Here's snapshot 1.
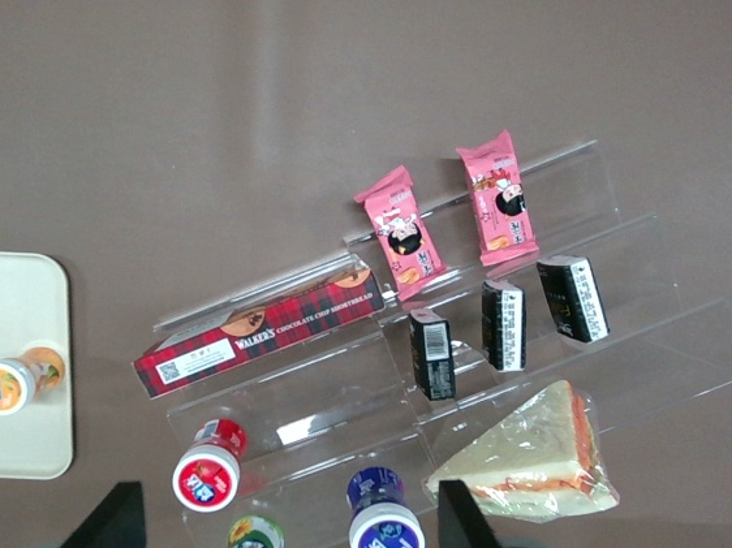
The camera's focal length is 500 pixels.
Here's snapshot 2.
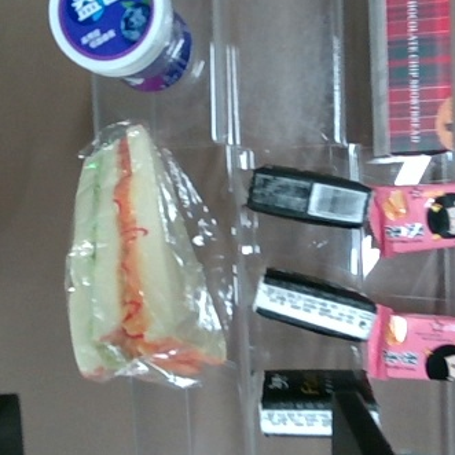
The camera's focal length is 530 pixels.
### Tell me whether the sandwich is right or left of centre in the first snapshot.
Right.

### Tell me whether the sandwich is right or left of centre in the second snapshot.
Left.

